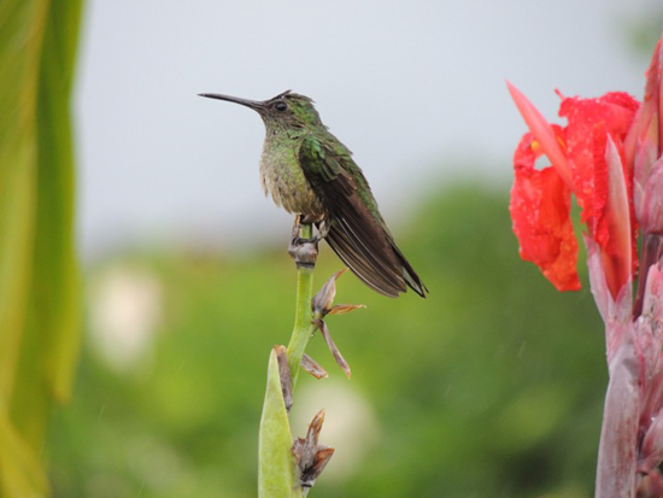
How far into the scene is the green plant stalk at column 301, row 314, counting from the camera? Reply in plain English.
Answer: The depth of the green plant stalk at column 301, row 314 is 0.38 meters.
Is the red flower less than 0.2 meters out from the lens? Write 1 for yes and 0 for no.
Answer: 0
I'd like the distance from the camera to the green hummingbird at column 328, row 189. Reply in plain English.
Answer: Relative to the camera, the green hummingbird at column 328, row 189 sits at a depth of 0.43 meters.
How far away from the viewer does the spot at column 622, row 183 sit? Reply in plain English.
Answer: In this image, the depth of the spot at column 622, row 183 is roughly 0.40 meters.
